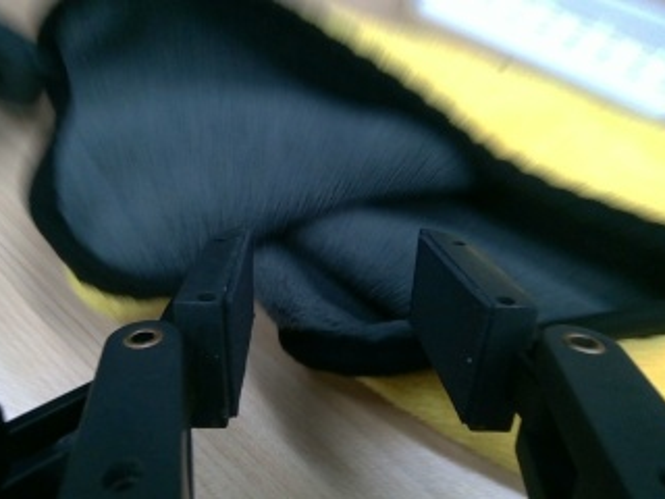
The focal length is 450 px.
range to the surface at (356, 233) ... 5.7 in
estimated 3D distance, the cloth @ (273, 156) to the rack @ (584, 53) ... 6.5 in
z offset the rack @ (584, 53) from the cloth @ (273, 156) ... 2.2 in
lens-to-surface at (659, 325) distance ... 5.1 in
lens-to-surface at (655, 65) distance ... 8.9 in
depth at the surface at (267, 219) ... 6.0 in
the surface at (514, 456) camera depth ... 4.9 in
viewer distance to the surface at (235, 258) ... 3.4 in
